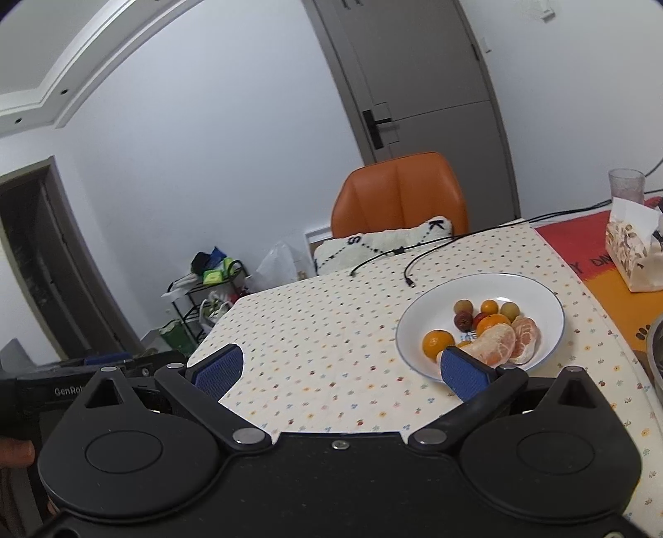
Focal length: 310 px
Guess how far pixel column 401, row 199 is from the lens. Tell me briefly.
From where the picture was taken, pixel column 401, row 199 is about 100 centimetres away.

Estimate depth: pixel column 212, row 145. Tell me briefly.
From the viewpoint of this photo, pixel column 212, row 145 is 175 centimetres away.

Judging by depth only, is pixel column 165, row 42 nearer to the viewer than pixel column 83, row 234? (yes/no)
yes

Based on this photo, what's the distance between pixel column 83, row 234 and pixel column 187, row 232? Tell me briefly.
distance from pixel column 83, row 234 to pixel column 187, row 232 is roughly 114 centimetres

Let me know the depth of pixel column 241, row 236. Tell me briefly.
The z-distance from the camera to pixel column 241, row 236 is 201 centimetres.

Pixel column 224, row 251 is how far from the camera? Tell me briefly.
From the lens, pixel column 224, row 251 is about 208 centimetres away.

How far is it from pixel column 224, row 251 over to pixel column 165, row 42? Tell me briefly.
The distance separating pixel column 224, row 251 and pixel column 165, row 42 is roughly 163 centimetres.

